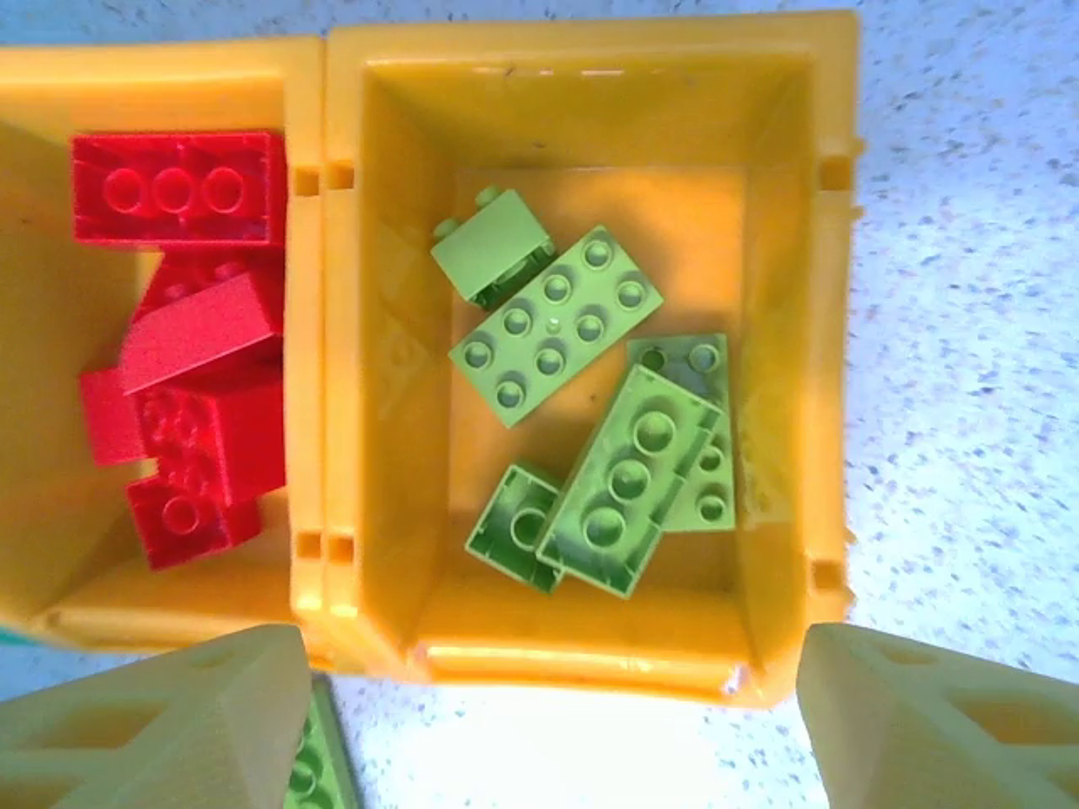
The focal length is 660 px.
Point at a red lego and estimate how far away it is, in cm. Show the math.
Location: (162, 189)
Opposite edges: (178, 134), (179, 245)
Apparent span = √((179 − 178)² + (245 − 134)²) = 111 px
Physical span ≈ 3.2 cm
Depth = focal length × physical span ÷ apparent span = 660 × 3.2 ÷ 111 = 19.0 cm
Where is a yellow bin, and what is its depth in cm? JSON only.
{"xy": [698, 135], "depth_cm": 18.8}
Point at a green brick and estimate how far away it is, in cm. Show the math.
Location: (579, 307)
Opposite edges: (478, 389), (633, 262)
Apparent span = √((633 − 478)² + (389 − 262)²) = 200 px
Physical span ≈ 6.2 cm
Depth = focal length × physical span ÷ apparent span = 660 × 6.2 ÷ 200 = 20.5 cm
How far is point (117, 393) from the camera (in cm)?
21.4
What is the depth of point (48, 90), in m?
0.17
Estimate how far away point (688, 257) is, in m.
0.22
